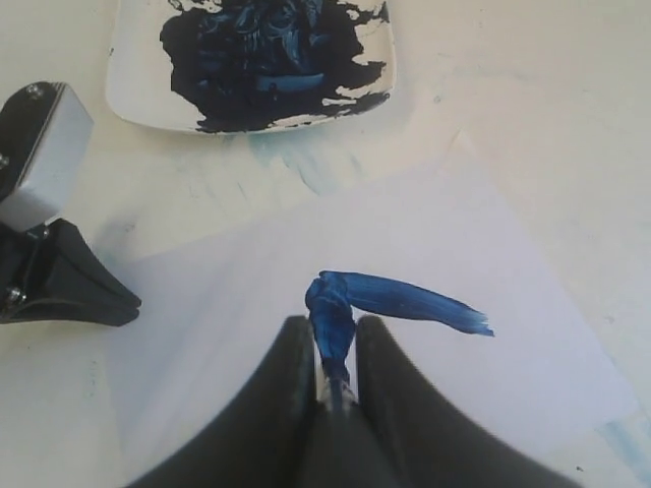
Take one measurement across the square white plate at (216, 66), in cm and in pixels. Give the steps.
Real size: about 24.2 cm
Opposite edges: (109, 66), (395, 66)
Size in pixels = 395 - 109 = 286 px
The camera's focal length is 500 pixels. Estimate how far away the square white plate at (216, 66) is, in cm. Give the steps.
Distance = focal length * real size / size in pixels = 500 * 24.2 / 286 = 42.3 cm
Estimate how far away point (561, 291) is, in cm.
34.1
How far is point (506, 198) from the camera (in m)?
0.376
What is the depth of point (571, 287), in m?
0.342
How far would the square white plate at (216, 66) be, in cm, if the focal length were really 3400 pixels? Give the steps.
Distance = focal length * real size / size in pixels = 3400 * 24.2 / 286 = 287.7 cm
